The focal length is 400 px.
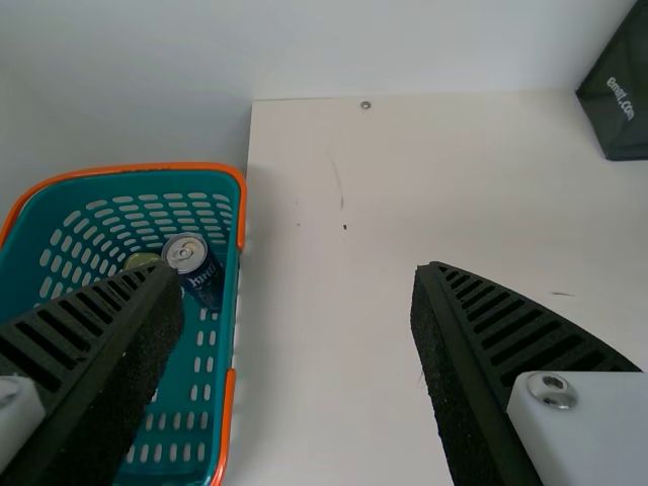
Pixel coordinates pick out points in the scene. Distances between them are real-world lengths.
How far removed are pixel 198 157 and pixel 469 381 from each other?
2.291ft

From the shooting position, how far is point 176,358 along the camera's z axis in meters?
0.567

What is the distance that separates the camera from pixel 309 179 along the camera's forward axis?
1.734 feet

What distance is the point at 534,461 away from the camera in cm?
6.2

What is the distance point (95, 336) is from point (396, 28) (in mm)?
530

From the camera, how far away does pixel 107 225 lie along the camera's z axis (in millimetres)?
566

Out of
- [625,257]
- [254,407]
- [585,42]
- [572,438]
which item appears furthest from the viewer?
[585,42]

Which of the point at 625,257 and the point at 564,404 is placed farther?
the point at 625,257

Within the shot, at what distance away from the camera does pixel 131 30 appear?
500mm

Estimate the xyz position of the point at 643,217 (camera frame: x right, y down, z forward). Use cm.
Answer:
(39.8, -2.5, 48.7)

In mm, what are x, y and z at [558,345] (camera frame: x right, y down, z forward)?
(49, 23, 81)

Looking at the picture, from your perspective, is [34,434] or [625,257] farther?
[625,257]

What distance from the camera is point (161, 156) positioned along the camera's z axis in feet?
2.303

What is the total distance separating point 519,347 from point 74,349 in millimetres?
92

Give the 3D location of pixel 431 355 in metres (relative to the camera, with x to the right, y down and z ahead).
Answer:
(0.027, 0.030, 0.100)

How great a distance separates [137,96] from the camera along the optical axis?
1.928ft

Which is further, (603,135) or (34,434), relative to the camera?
(603,135)

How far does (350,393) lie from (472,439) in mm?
355

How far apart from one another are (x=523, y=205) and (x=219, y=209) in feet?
1.323

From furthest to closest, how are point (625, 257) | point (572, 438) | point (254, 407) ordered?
point (625, 257), point (254, 407), point (572, 438)

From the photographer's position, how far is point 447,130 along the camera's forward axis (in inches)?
22.03

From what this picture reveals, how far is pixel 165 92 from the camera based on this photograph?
0.583 metres

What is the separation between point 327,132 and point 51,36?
0.378m
